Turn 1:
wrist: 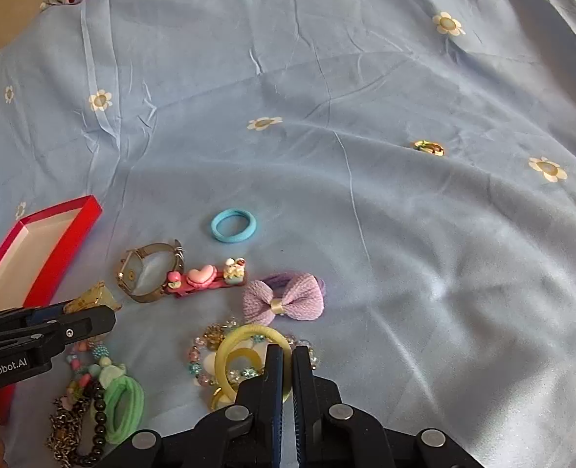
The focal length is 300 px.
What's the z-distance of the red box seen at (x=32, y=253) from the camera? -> Its depth is about 12 inches.
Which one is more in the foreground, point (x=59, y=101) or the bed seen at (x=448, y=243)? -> The nearer one is the bed seen at (x=448, y=243).
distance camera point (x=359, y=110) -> I'd estimate 13 inches.
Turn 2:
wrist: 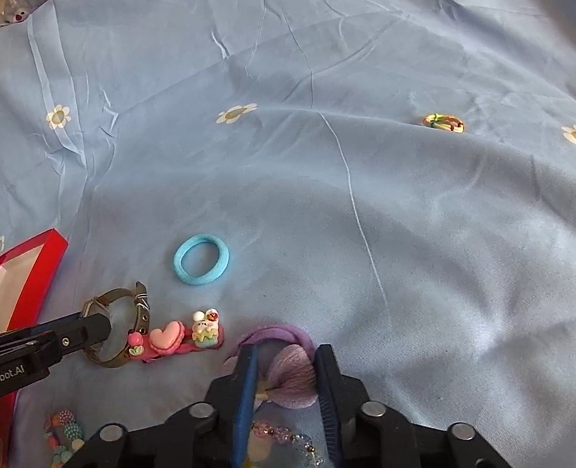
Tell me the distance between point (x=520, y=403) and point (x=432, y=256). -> About 3 inches apart.
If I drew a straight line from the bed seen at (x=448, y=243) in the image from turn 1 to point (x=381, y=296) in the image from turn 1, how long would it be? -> Approximately 2 inches.
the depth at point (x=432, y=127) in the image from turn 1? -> Depth: 12 inches.
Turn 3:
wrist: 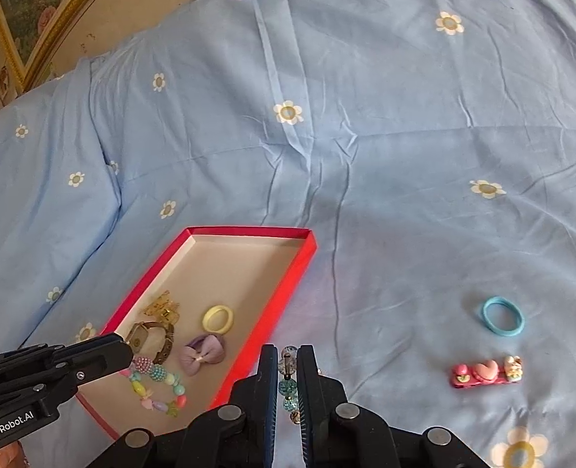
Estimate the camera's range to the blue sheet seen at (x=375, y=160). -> The blue sheet seen at (x=375, y=160) sits about 17 inches away.
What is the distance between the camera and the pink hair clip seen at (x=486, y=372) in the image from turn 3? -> That's 6 inches.
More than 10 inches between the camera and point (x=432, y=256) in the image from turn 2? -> no
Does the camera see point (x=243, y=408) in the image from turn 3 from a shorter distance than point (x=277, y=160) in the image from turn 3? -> yes
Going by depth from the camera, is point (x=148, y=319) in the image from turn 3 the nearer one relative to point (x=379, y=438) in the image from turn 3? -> no
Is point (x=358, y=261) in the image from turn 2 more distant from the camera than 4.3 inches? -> yes
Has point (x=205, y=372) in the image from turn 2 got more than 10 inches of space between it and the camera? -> no
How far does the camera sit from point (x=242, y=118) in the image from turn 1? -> Somewhere near 16 inches.
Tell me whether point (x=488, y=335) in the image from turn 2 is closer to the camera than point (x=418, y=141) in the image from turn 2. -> yes
